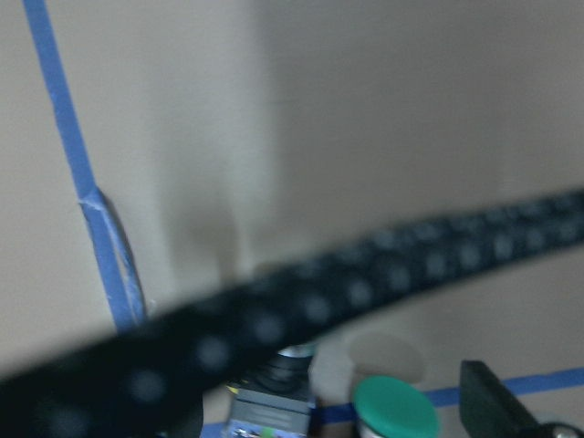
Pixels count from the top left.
How far ahead of your fingertips is the domed green cap, counting only the way the gripper faces?
[1] 2.4 cm
[2] 1.4 cm
Answer: 1
Relative to the gripper, how far over to the left or right is the domed green cap?
[1] right 3.1 cm
[2] left 3.1 cm
Answer: 1
